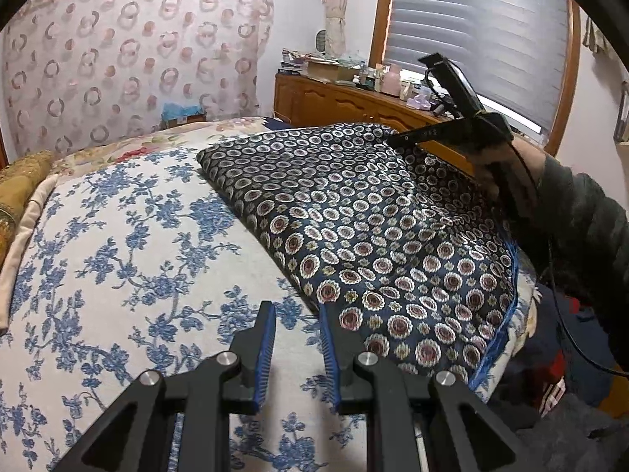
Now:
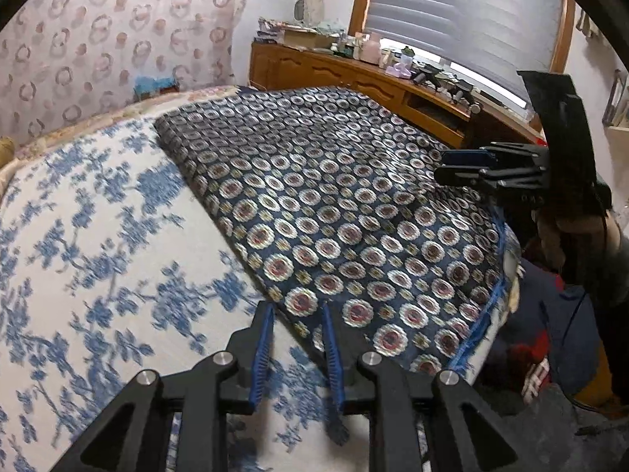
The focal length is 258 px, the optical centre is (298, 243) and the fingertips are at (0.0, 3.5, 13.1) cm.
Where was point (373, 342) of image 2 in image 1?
[415, 353]
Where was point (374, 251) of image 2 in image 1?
[405, 280]
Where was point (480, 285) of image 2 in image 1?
[494, 309]
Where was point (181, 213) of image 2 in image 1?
[237, 242]
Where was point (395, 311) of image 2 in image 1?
[430, 328]
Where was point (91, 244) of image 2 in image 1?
[149, 264]
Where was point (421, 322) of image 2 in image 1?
[451, 338]
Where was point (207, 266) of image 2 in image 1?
[267, 290]
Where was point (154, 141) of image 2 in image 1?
[199, 173]
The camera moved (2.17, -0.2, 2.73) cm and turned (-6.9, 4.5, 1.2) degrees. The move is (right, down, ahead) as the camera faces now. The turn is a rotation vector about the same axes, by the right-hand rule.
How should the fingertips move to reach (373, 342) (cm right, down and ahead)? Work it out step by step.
Same point in image 1: (415, 353)
Lens distortion: too large to triangulate
Estimated depth ~ 13.3 cm
Right of the camera ~ 4.2 cm
Down from the camera ~ 5.5 cm
From the fingertips = (right, down, depth) - fingertips = (4.2, 5.5, 13.3) - (0.0, 3.5, 13.1) = (4.2, 2.0, 0.2) cm
Between the fingers? no
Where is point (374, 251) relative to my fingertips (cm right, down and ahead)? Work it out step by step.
Same point in image 1: (405, 280)
Lens distortion: too large to triangulate
Estimated depth ~ 17.5 cm
Right of the camera ~ 5.3 cm
Down from the camera ~ 0.6 cm
From the fingertips = (right, down, depth) - fingertips = (5.3, 0.6, 17.5) - (0.0, 3.5, 13.1) = (5.3, -2.9, 4.4) cm
Between the fingers? no
